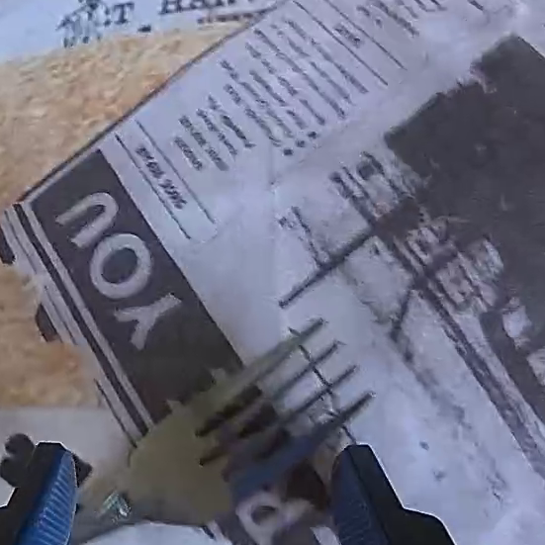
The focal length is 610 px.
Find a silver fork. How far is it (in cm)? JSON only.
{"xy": [238, 435], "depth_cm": 13.0}
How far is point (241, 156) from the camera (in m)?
0.147
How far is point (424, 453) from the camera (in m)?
0.119
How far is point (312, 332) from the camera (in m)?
0.132
